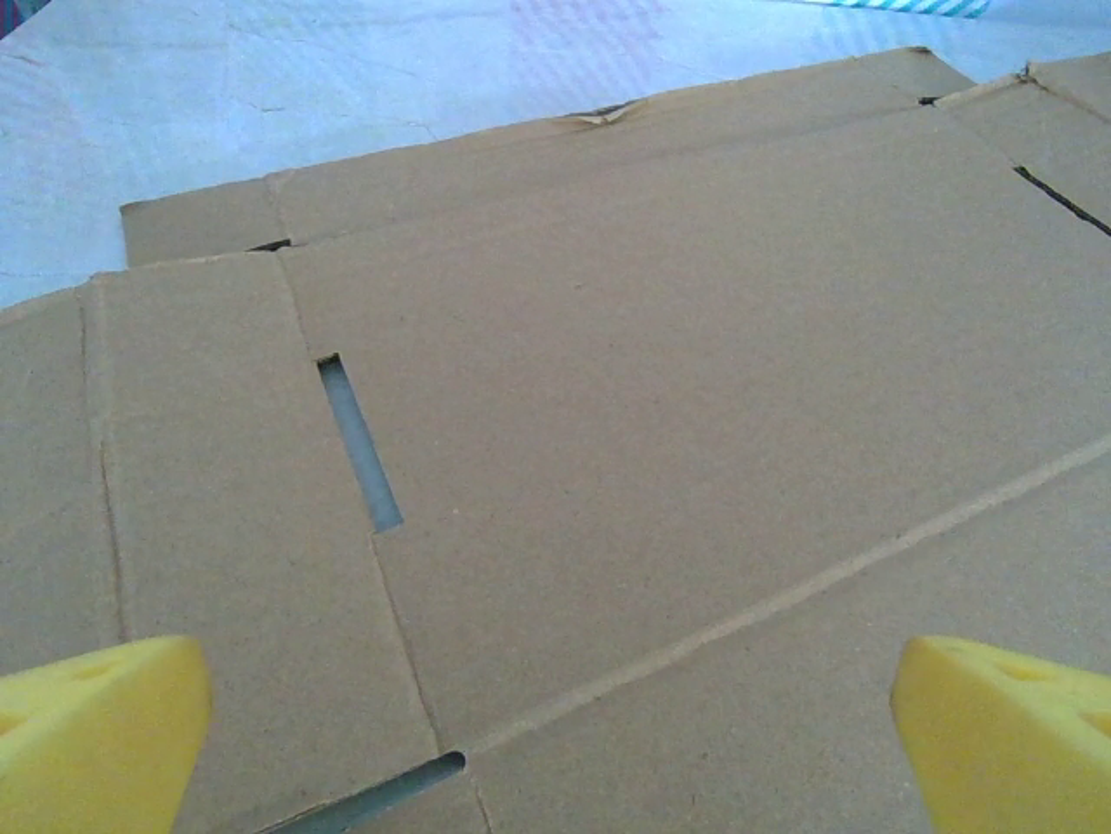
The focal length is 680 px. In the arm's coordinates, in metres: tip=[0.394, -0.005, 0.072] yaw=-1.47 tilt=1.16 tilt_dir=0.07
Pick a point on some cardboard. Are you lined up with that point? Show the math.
Cardboard: at (703, 364)
Where the gripper would land if lowered vertically: (532, 774)
Error right in the image ≈ 0.050 m
Error up in the image ≈ 0.110 m
Image right, in the arm's axes = (cos(yaw), sin(yaw)) = (cos(-1.47), sin(-1.47)) = (0.101, -0.995)
Image up, in the arm's axes = (-sin(yaw), cos(yaw)) = (0.995, 0.101)
Move = error right · image right + error up · image up = 0.050 · (0.101, -0.995) + 0.110 · (0.995, 0.101) = (0.115, -0.039) m
Goal = tip + move = (0.394, -0.005) + (0.115, -0.039) = (0.509, -0.044) m
Distance to move = √(0.115² + (-0.039)²) = 0.121 m
Lined up (within 0.02 m)? 0.121 ≥ 0.02, so no
